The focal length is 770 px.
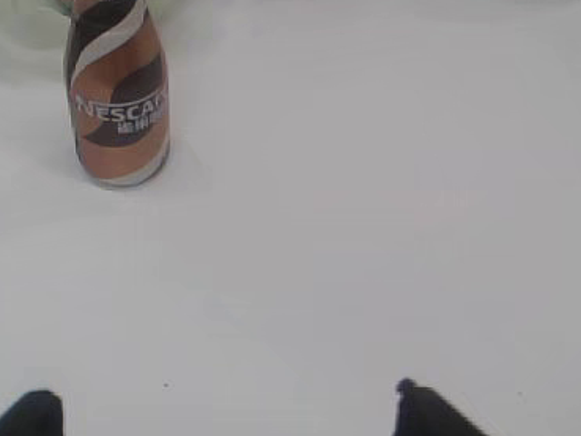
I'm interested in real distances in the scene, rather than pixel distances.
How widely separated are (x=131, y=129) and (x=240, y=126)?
101 mm

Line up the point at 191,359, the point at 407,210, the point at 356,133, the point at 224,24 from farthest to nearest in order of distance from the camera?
the point at 224,24 → the point at 356,133 → the point at 407,210 → the point at 191,359

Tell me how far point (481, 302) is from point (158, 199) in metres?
0.20

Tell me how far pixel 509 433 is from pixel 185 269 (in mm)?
188

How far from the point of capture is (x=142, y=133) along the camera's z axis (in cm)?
43.7

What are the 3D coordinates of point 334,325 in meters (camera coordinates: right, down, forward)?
(0.024, 0.058, 0.421)

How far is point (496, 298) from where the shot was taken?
1.455 ft

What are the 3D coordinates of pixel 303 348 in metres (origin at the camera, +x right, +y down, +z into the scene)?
(0.007, 0.069, 0.409)

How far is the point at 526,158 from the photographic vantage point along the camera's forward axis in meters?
0.52

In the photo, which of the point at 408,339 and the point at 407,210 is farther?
the point at 407,210

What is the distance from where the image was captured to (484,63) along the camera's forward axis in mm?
580

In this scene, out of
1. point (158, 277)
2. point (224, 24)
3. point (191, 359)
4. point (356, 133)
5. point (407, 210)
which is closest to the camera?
point (191, 359)

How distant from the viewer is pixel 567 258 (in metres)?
0.47

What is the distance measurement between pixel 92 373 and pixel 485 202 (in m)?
0.26

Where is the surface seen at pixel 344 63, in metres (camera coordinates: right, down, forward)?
(0.038, -0.111, 0.568)

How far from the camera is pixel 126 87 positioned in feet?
1.35

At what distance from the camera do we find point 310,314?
42.3 centimetres

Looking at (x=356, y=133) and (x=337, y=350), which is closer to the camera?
(x=337, y=350)

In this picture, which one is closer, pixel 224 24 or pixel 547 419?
pixel 547 419

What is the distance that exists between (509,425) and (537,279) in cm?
9.7

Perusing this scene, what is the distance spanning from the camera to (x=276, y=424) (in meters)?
0.38

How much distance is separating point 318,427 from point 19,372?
0.15 meters

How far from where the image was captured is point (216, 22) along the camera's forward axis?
23.13 inches
